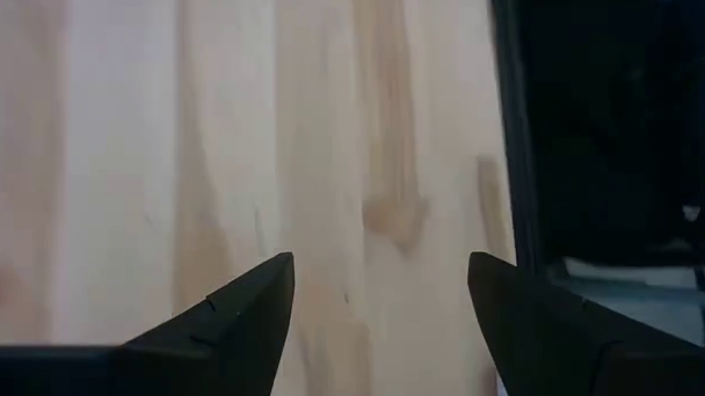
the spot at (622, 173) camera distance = 49.4 cm
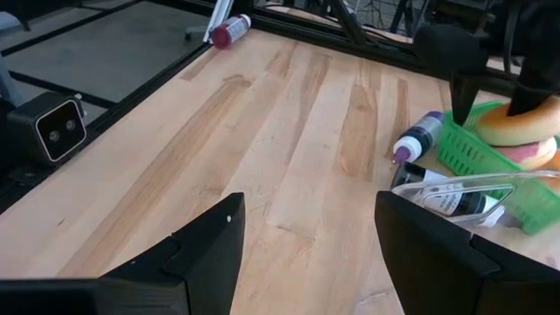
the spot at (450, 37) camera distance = 29.6 cm
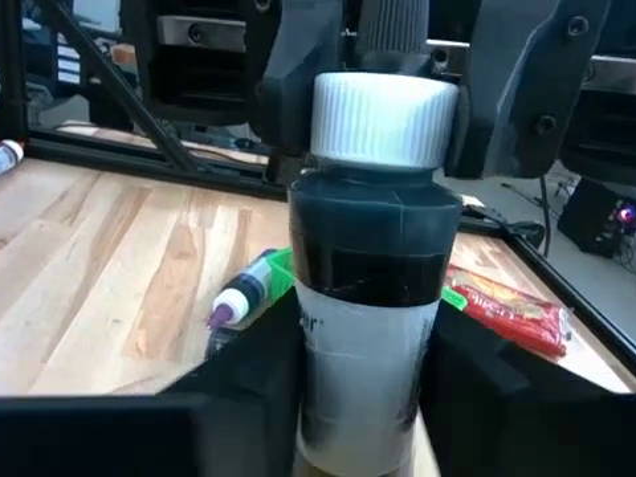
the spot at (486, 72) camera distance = 8.2 cm
